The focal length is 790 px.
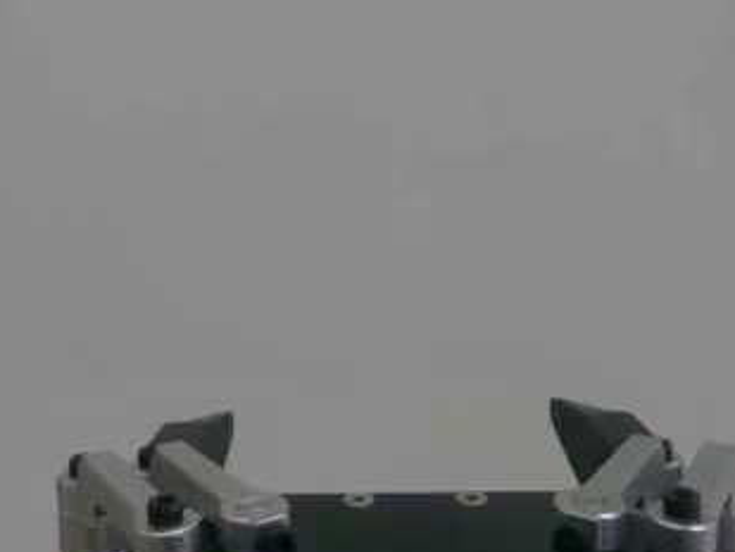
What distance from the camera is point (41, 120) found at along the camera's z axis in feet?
1.671

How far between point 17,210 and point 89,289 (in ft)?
0.231

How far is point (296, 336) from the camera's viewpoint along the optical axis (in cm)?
52.3

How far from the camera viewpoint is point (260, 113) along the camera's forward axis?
0.506m

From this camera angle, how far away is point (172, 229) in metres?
0.517

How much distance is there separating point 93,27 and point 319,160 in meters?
0.171

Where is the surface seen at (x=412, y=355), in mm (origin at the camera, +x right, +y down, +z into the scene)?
(30, 52, 521)

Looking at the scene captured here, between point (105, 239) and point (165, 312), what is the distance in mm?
63

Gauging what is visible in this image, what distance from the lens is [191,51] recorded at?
501 millimetres

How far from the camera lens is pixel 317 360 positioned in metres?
0.524

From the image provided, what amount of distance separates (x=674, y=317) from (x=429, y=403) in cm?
16.9

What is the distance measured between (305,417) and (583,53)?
0.977 ft

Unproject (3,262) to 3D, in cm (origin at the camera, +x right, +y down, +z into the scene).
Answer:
(-24.5, -0.9, 52.4)

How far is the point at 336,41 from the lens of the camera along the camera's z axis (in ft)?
1.635

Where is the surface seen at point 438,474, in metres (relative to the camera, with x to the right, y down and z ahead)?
(0.047, 0.130, 0.524)

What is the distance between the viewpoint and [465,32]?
495 mm

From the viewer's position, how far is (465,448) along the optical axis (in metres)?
0.523

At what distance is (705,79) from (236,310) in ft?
1.104
